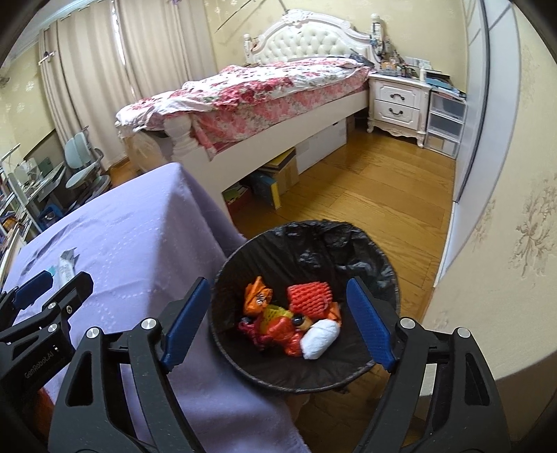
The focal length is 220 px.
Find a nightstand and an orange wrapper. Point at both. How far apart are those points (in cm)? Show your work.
Nightstand: pixel (399, 101), depth ≈ 132.1 cm
Orange wrapper: pixel (258, 296), depth ≈ 33.6 cm
Difference in the image plane ≈ 149.0 cm
Depth difference = 132.1 - 33.6 = 98.5 cm
Distance = sqrt(difference in the image plane^2 + depth difference^2) = sqrt(149.0^2 + 98.5^2) = 178.6 cm
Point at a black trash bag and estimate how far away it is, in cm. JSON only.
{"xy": [312, 250], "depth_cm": 37.0}
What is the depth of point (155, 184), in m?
0.29
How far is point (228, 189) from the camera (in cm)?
108.9
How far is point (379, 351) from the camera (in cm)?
6.5
